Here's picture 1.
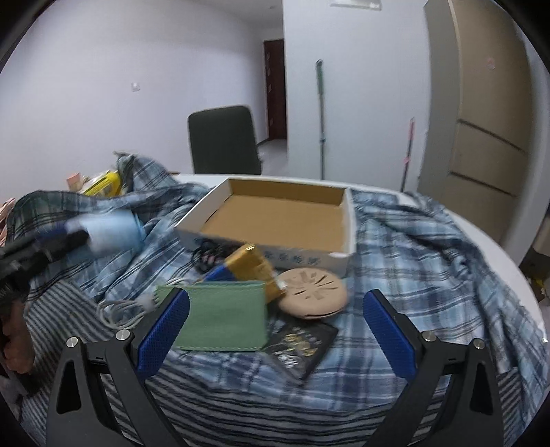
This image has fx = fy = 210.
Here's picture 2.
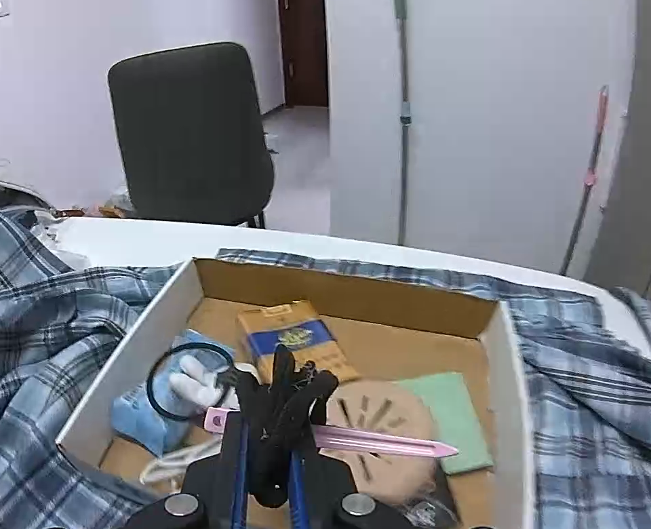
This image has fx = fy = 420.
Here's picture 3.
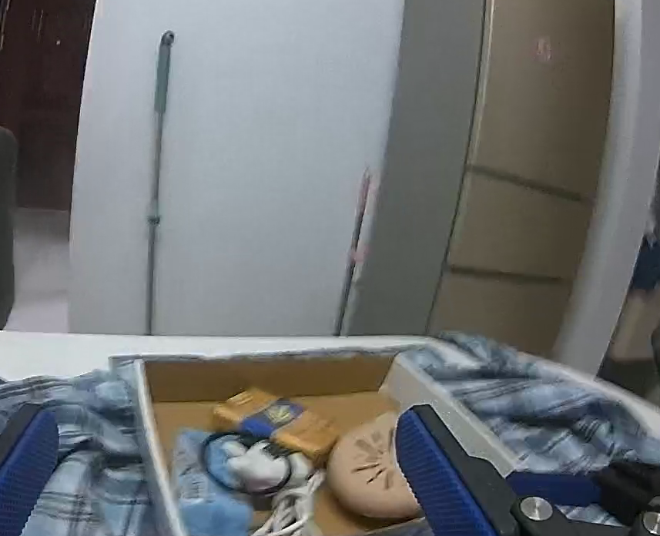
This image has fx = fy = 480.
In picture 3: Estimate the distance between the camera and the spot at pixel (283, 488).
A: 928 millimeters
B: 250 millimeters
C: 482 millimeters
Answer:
B
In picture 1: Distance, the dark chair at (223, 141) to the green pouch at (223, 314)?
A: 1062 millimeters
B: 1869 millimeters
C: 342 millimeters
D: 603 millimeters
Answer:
A
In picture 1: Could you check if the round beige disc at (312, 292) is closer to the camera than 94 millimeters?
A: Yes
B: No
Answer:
B
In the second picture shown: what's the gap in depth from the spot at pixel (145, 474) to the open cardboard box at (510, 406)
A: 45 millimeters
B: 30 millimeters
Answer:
B
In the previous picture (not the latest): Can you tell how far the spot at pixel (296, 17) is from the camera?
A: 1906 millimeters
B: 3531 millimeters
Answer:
B
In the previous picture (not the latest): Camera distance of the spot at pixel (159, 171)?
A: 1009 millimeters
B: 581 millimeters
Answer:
A
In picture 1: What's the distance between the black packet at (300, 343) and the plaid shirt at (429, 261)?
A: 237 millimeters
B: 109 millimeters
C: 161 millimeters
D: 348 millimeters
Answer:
A
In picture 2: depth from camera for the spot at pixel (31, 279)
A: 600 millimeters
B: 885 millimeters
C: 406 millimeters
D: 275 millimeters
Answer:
D
